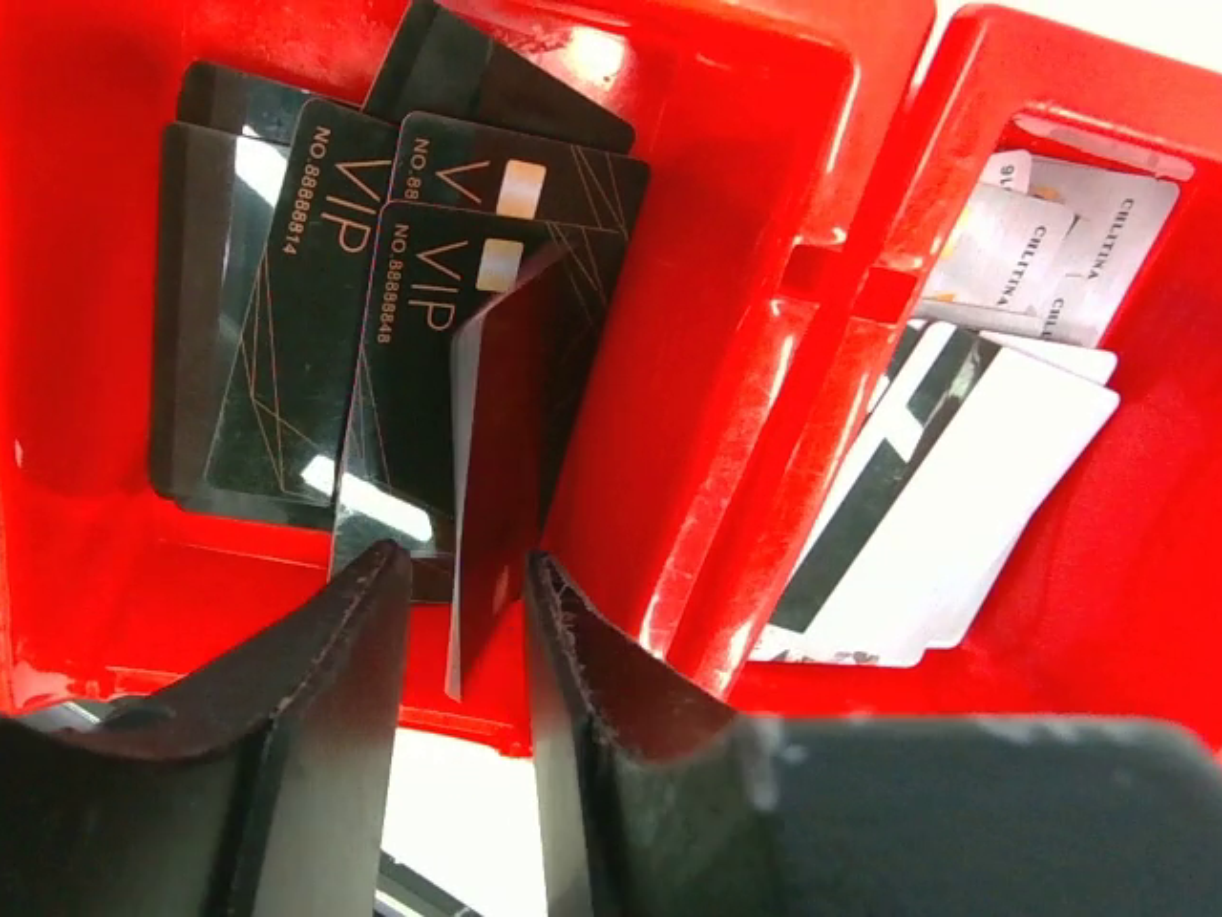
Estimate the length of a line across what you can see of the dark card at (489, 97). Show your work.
Real size ≈ 4.7 cm
Opposite edges: (388, 51), (607, 150)
Apparent size = √((607 - 388)² + (150 - 51)²) = 240 px
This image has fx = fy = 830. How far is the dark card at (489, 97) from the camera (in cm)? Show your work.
Distance = focal length · real size / apparent size = 830 · 4.7 / 240 = 16.3 cm
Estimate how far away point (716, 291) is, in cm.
12.7
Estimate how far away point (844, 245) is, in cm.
10.8
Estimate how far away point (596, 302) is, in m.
0.178
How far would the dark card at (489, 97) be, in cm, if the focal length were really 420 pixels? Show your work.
Distance = focal length · real size / apparent size = 420 · 4.7 / 240 = 8.2 cm
